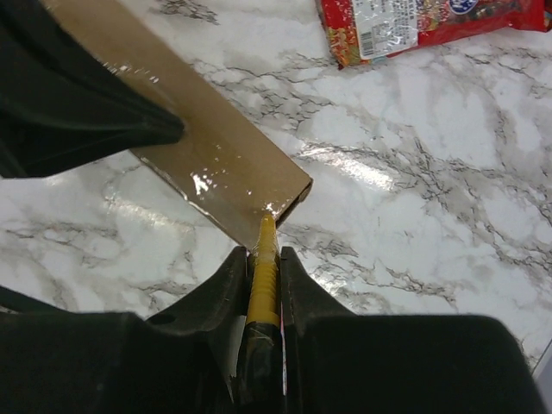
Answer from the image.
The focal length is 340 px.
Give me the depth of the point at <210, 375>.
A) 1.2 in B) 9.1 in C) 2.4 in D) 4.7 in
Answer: C)
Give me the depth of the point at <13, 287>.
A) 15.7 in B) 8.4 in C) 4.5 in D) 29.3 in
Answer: A)
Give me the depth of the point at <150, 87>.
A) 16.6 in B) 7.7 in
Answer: B)
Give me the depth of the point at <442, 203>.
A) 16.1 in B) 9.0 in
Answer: A)
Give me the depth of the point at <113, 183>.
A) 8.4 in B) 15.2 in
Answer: B)
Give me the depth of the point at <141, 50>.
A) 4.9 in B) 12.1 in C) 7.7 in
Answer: C)
